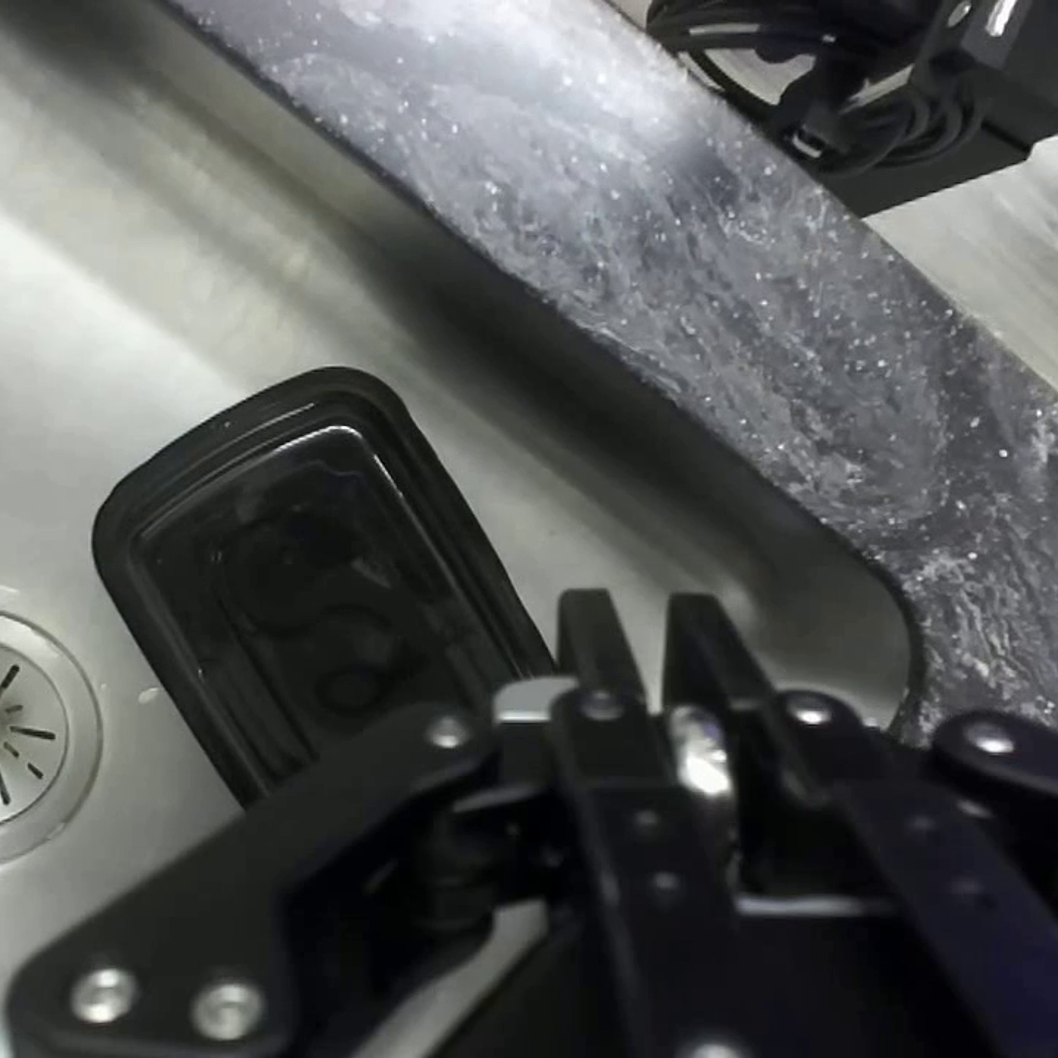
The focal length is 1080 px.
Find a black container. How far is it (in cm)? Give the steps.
Pixel: (303, 575)
Edge pixels: (158, 675), (461, 498)
Size in pixels = sqrt((461 - 158)^2 + (675 - 498)^2) = 351 px
Physical size ≈ 15.4 cm
Depth = focal length * physical size / size in pixels = 1080 * 15.4 / 351 = 47.4 cm
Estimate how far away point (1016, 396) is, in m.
0.376
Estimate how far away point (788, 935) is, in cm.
9.2
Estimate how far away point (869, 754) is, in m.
0.118
